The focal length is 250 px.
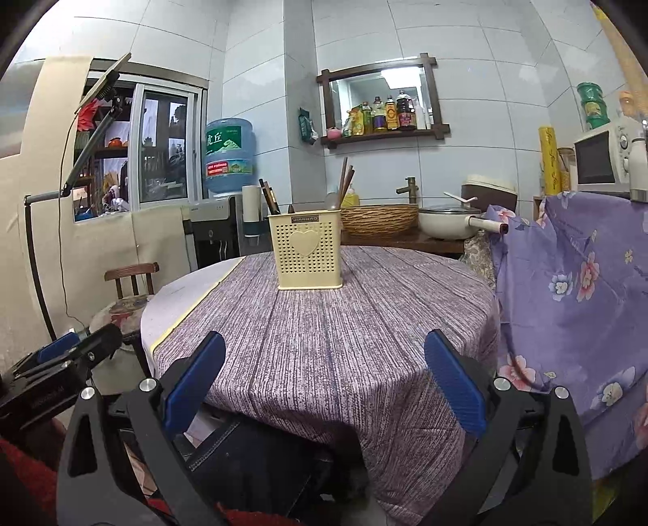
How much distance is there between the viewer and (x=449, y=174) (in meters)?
1.197

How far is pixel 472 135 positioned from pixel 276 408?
4.865 ft

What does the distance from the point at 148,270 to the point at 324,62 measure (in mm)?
1638

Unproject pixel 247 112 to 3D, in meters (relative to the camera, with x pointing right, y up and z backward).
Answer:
(-0.441, 0.855, -1.196)

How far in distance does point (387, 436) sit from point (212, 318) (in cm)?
31.9

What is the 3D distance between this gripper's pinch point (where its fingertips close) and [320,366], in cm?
14.5

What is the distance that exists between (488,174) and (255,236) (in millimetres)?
1265

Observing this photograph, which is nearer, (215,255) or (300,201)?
(215,255)

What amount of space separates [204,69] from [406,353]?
5.745 ft

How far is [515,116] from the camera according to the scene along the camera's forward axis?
2.994 feet

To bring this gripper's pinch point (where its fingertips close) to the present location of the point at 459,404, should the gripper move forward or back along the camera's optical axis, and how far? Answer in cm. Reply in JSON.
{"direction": "back", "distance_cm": 5.8}

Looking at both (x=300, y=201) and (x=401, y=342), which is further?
(x=300, y=201)

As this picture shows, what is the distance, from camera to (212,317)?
0.384m

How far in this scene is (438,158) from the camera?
1.200 metres

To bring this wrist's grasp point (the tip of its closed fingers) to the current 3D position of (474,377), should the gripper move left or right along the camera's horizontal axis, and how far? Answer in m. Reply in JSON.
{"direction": "right", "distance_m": 0.053}

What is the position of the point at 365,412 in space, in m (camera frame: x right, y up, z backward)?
(0.039, -0.144, -0.204)

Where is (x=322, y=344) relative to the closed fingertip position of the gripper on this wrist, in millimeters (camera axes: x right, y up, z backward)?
(-4, -67, -168)

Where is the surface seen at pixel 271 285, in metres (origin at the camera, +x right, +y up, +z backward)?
(-0.118, -0.052, -0.542)

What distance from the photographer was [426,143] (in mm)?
1206

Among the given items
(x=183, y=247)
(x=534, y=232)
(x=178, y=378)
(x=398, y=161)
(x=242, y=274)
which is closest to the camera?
(x=178, y=378)

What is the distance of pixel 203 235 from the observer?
3.764 ft

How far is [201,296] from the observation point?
48.6 centimetres

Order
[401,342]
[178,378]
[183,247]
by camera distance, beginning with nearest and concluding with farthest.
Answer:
1. [178,378]
2. [401,342]
3. [183,247]

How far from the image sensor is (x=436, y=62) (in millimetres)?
998

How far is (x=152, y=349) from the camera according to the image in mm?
275

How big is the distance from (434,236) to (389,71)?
42.69 inches

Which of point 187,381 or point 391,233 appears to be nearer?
point 187,381
